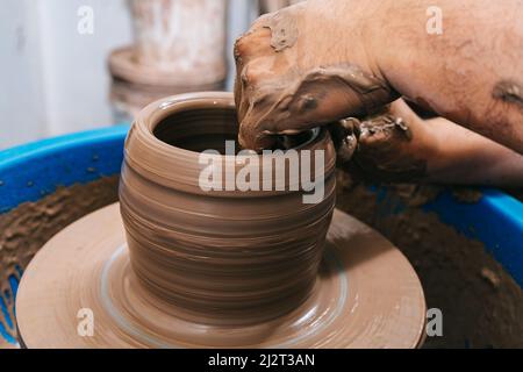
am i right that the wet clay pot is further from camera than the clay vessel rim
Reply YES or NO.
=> NO
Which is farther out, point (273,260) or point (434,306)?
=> Point (434,306)
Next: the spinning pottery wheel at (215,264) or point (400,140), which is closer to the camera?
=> The spinning pottery wheel at (215,264)
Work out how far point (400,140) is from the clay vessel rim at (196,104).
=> 17.9 centimetres
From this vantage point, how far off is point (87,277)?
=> 68.4 centimetres
